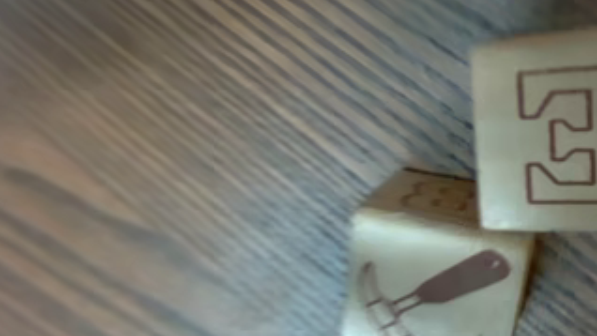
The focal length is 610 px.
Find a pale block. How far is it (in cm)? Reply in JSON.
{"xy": [582, 92], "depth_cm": 8.7}
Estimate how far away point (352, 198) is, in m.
0.139
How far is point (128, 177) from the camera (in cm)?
16.3
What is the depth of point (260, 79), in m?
0.140
